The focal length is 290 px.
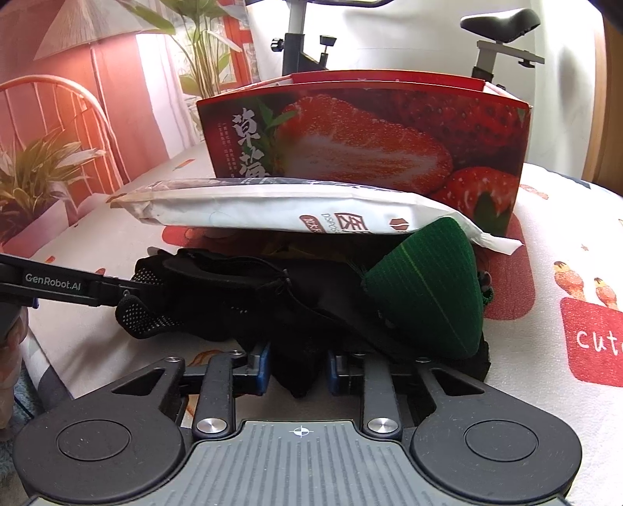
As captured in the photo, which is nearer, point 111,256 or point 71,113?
point 111,256

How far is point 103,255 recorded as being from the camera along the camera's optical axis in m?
0.305

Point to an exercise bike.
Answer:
[498, 27]

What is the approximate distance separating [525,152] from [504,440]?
209mm

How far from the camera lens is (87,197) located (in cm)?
42.4

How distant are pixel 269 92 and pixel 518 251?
262 mm

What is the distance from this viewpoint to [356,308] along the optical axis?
11.7cm

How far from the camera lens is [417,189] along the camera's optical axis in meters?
0.219

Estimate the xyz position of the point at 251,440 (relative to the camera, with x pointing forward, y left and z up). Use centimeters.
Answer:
(5.4, 1.0, -3.5)

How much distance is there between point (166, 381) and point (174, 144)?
2.100 ft

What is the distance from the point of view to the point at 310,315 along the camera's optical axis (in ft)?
0.390

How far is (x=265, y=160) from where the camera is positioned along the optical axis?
0.268 meters

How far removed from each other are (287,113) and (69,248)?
0.367 m

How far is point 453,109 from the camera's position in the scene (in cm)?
16.2

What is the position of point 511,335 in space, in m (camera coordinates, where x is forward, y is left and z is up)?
(0.151, -0.141, -0.042)

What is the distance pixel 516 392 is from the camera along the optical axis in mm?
121

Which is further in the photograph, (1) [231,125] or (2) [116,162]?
(2) [116,162]

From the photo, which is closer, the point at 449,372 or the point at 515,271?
the point at 449,372
